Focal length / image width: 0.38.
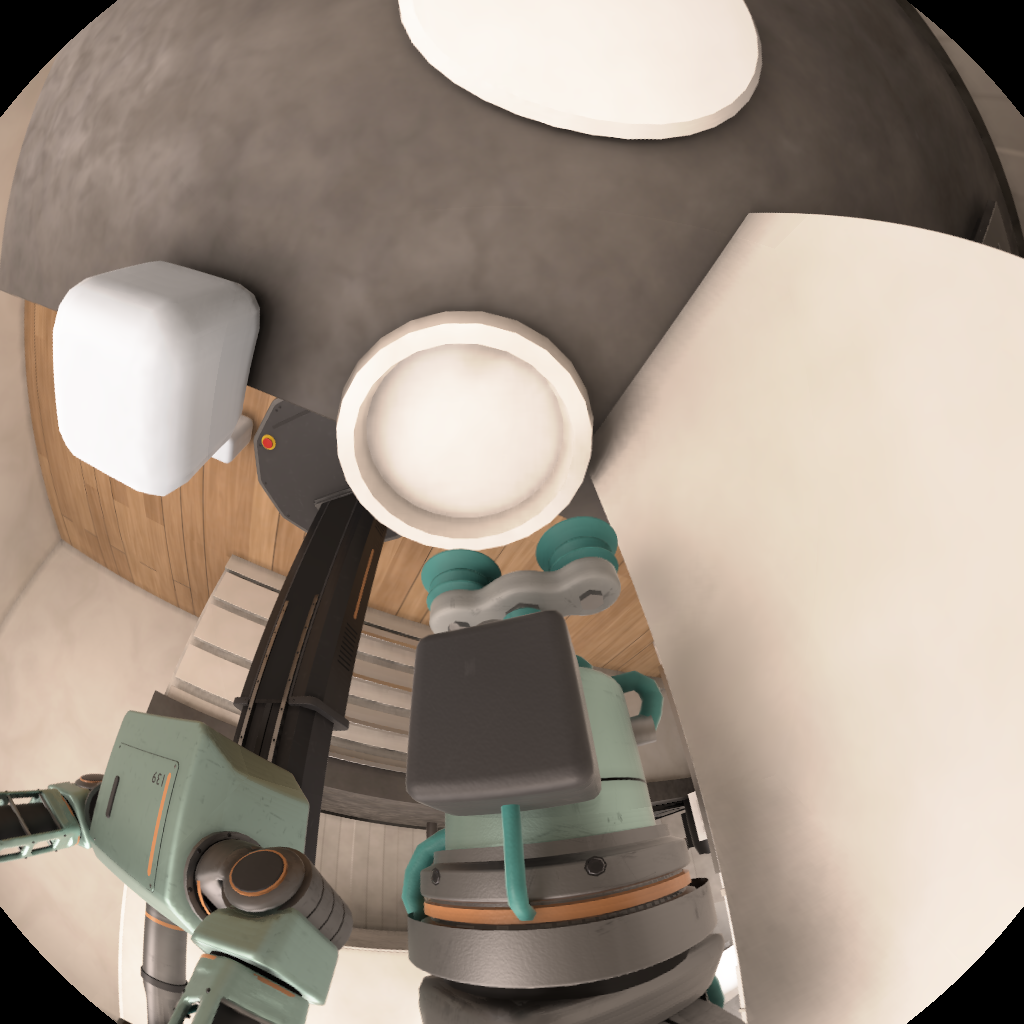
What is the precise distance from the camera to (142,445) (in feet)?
0.470

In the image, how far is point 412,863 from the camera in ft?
0.221

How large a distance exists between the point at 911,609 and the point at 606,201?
0.263m

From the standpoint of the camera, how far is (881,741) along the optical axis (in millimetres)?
60

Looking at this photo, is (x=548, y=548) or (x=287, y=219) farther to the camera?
(x=287, y=219)

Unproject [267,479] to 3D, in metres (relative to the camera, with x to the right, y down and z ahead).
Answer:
(-0.738, -0.098, 1.014)

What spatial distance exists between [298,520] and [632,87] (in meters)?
1.275

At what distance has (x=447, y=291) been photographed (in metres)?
0.223

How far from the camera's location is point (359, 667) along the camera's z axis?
1499 millimetres

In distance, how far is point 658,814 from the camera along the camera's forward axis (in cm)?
178.3

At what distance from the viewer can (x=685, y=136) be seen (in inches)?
6.06

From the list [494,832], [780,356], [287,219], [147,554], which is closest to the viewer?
[494,832]

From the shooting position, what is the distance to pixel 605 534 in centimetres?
14.4

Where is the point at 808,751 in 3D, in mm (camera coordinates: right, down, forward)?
(93, 75, 80)

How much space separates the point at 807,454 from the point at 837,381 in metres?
0.035

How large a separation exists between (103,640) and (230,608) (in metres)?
1.202

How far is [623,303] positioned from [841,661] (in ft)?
0.794

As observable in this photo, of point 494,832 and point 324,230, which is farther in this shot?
point 324,230

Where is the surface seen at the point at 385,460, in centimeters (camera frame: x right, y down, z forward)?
(-9.2, -3.8, 27.2)

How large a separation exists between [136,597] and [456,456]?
8.927 ft

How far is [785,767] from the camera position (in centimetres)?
8.5

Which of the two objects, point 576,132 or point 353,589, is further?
point 353,589

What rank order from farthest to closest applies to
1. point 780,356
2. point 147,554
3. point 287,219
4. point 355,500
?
point 147,554 → point 355,500 → point 287,219 → point 780,356
